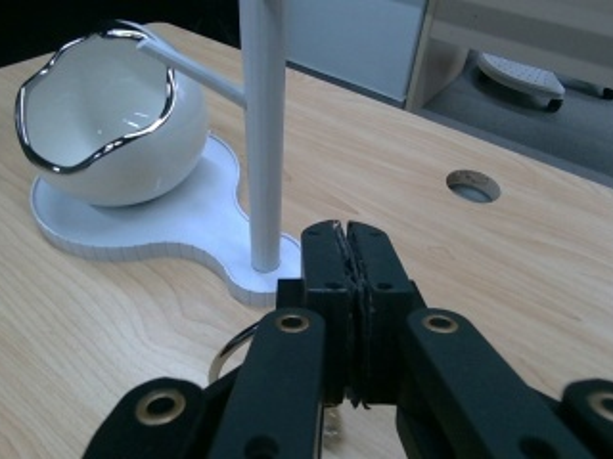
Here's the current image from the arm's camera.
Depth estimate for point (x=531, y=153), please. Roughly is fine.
~1.51 m

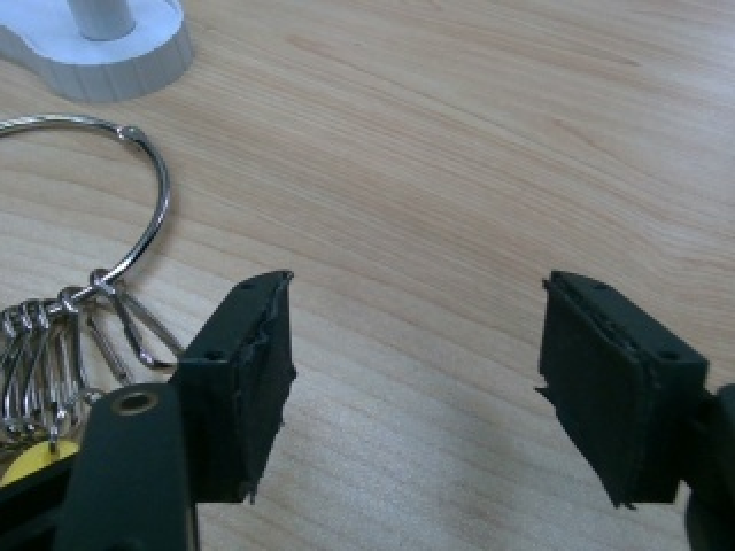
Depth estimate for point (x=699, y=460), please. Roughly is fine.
~0.07 m

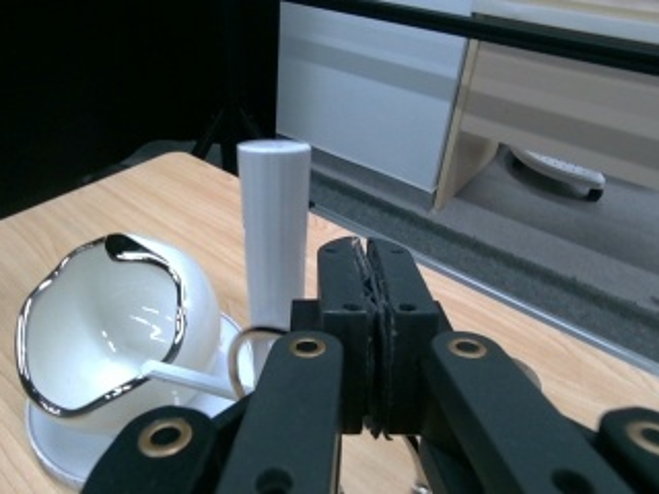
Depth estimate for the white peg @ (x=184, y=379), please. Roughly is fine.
~0.18 m

